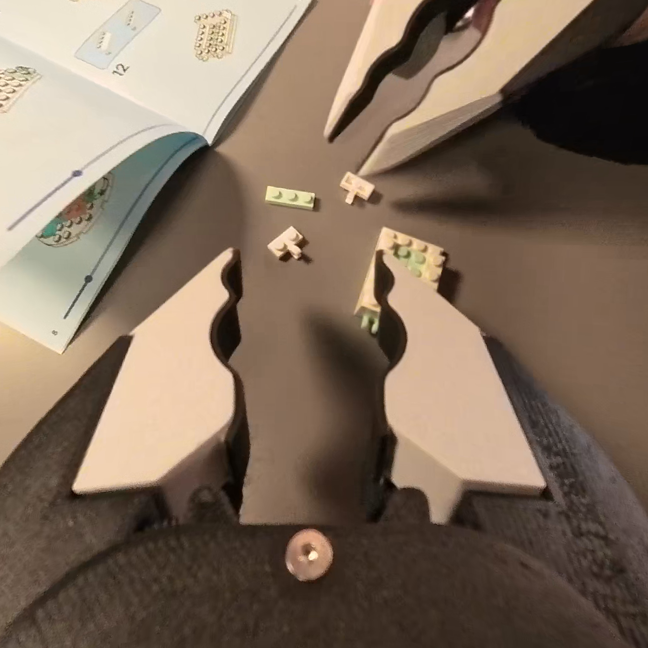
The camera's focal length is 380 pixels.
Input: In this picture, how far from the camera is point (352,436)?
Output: In camera coordinates, point (352,436) has a depth of 17.1 cm.
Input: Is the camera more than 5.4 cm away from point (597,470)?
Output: Yes.
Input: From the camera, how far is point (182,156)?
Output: From the viewpoint of this photo, point (182,156) is 17.6 cm away.
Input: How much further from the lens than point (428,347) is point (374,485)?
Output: The depth of point (374,485) minus the depth of point (428,347) comes out to 7.6 cm.
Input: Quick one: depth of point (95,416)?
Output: The distance between the lens and point (95,416) is 7.3 cm.
